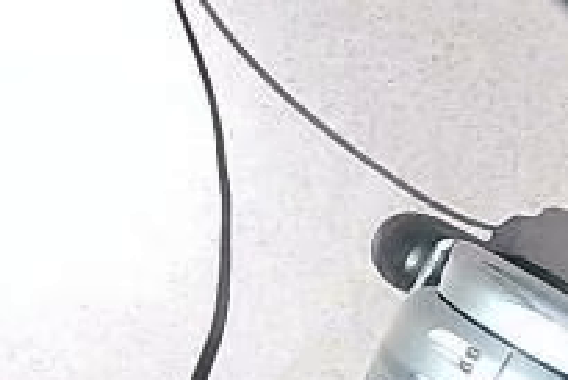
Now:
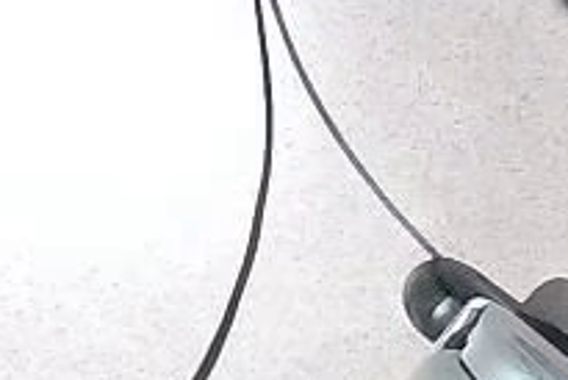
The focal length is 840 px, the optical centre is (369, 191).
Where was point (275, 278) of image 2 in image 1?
[245, 268]
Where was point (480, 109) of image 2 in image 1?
[409, 63]
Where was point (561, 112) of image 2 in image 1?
[485, 51]
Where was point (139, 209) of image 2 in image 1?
[93, 225]
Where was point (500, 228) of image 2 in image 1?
[450, 174]
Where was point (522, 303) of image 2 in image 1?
[485, 241]
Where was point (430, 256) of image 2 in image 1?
[389, 214]
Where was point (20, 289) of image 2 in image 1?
out of view
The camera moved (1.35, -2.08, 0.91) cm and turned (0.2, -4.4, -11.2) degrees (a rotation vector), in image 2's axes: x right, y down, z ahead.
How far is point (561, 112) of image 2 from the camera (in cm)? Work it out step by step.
Same point in image 1: (485, 51)
Lens distortion: small
With the camera's turn undone = (485, 51) rotated by (-0.2, 4.4, 11.2) degrees = (576, 84)
Shift in y = 84 − 112 = -28 px
Pixels from centre = 84 − 191 = -107 px
Depth = (focal length × move down − pixels from centre × move ahead) / shift = (840 × (-2.08) − (-107) × 0.91) / (-28) = (-1747.2 − (-97.37)) / (-28) = -1649.83 / (-28) = 58.9 cm
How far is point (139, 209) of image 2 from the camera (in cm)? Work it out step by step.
Same point in image 1: (93, 225)
Lens distortion: small
With the camera's turn undone = (93, 225) rotated by (-0.2, 4.4, 11.2) degrees = (161, 180)
Shift in y = 180 − 209 = -29 px
Pixels from centre = 180 − 191 = -11 px
Depth = (focal length × move down − pixels from centre × move ahead) / shift = (840 × (-2.08) − (-11) × 0.91) / (-29) = (-1747.2 − (-10.01)) / (-29) = -1737.19 / (-29) = 59.9 cm
